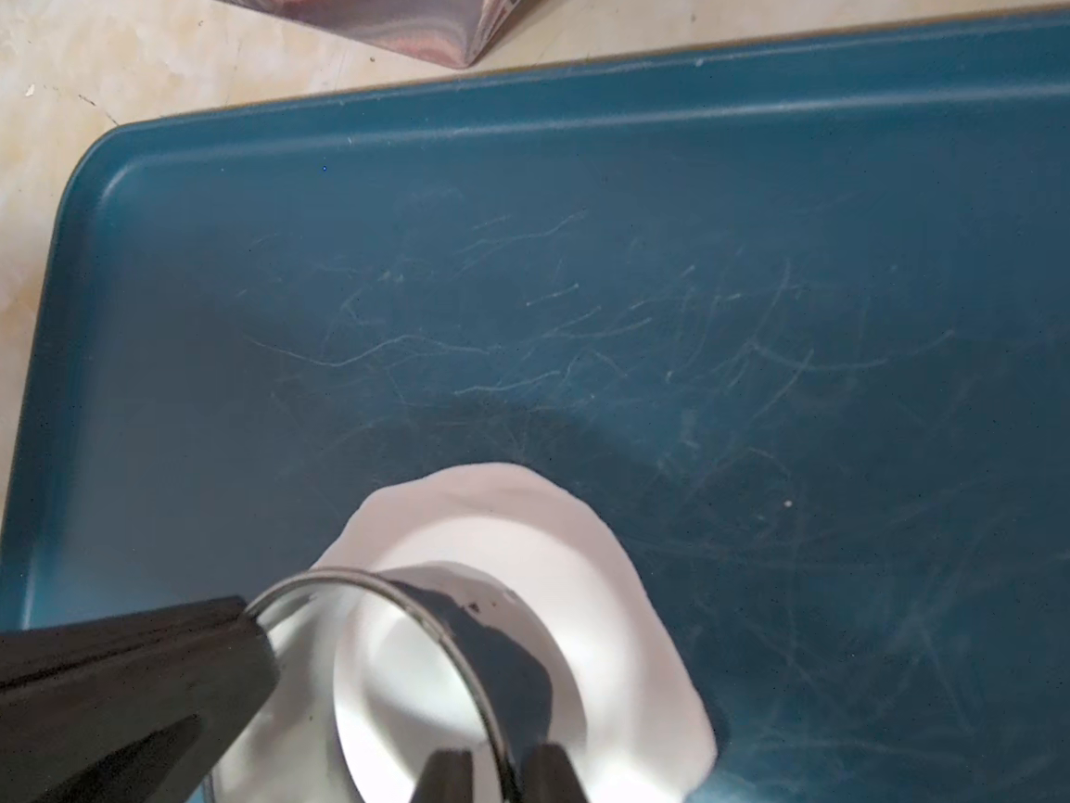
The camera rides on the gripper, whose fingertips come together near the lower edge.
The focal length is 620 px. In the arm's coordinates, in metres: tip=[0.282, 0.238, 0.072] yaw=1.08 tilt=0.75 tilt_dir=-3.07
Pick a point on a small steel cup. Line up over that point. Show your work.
Small steel cup: at (286, 792)
Where the gripper would land: (591, 716)
Error right in the picture: about -0.060 m
Error up in the picture: about -0.015 m
Picture right, in the arm's axes = (cos(yaw), sin(yaw)) = (cos(1.08), sin(1.08)) = (0.471, 0.882)
Picture up, in the arm's axes = (-sin(yaw), cos(yaw)) = (-0.882, 0.471)
Move = error right * picture right + error up * picture up = -0.060 * (0.471, 0.882) + (-0.015) * (-0.882, 0.471) = (-0.015, -0.060) m
Target = tip + move = (0.282, 0.238) + (-0.015, -0.060) = (0.267, 0.178) m
Distance to move = sqrt((-0.015)^2 + (-0.060)^2) = 0.062 m
Lined up before the move (within 0.02 m)? 0.062 >= 0.02, so no
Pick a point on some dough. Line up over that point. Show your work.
Dough: at (605, 644)
Where the gripper would land: (591, 716)
Error right in the picture: about 0.004 m
Error up in the picture: about 0.014 m
Picture right, in the arm's axes = (cos(yaw), sin(yaw)) = (cos(1.08), sin(1.08)) = (0.471, 0.882)
Picture up, in the arm's axes = (-sin(yaw), cos(yaw)) = (-0.882, 0.471)
Move = error right * picture right + error up * picture up = 0.004 * (0.471, 0.882) + 0.014 * (-0.882, 0.471) = (-0.010, 0.010) m
Target = tip + move = (0.282, 0.238) + (-0.010, 0.010) = (0.272, 0.248) m
Distance to move = sqrt((-0.010)^2 + 0.010^2) = 0.014 m
Lined up before the move (within 0.02 m)? 0.014 < 0.02, so yes
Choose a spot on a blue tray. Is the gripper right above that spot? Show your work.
Blue tray: at (940, 280)
Where the gripper would land: (591, 716)
Error right in the picture: about 0.072 m
Error up in the picture: about 0.085 m
Picture right, in the arm's axes = (cos(yaw), sin(yaw)) = (cos(1.08), sin(1.08)) = (0.471, 0.882)
Picture up, in the arm's axes = (-sin(yaw), cos(yaw)) = (-0.882, 0.471)
Move = error right * picture right + error up * picture up = 0.072 * (0.471, 0.882) + 0.085 * (-0.882, 0.471) = (-0.041, 0.104) m
Target = tip + move = (0.282, 0.238) + (-0.041, 0.104) = (0.241, 0.342) m
Distance to move = sqrt((-0.041)^2 + 0.104^2) = 0.112 m
Lined up (within 0.02 m)? 0.112 >= 0.02, so no
